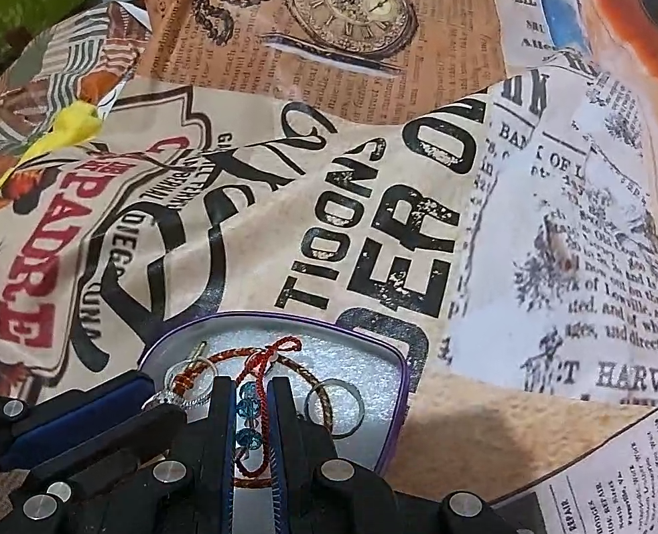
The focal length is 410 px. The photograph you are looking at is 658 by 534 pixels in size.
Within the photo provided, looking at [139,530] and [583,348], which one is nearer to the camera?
[139,530]

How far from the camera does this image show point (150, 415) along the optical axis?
110mm

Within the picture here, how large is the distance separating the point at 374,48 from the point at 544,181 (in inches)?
8.57

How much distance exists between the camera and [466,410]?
0.495 ft

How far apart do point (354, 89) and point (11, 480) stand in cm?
36.8

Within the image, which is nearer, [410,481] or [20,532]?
[20,532]

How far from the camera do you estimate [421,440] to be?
149mm

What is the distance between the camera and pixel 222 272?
0.187 metres

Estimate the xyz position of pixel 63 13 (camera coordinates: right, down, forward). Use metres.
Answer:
(-0.872, -0.938, 1.039)

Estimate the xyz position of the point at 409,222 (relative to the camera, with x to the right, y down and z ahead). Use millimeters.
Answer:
(38, -21, 193)

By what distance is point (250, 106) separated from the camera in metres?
0.326

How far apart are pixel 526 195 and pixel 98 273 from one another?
226mm

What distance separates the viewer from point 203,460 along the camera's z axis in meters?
0.078

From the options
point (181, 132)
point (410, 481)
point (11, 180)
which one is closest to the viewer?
point (410, 481)

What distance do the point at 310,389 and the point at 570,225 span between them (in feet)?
0.497

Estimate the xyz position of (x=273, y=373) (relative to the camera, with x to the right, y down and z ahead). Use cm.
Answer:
(-2.0, 3.9, 14.8)

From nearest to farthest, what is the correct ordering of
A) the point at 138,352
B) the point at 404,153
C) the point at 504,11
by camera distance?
the point at 138,352, the point at 404,153, the point at 504,11

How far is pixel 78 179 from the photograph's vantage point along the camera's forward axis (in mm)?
222

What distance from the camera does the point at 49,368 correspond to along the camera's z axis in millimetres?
177

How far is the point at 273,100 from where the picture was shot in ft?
1.061

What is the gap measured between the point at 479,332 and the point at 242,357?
9.9 cm

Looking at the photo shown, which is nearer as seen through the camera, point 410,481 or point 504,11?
point 410,481

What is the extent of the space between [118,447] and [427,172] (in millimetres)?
177
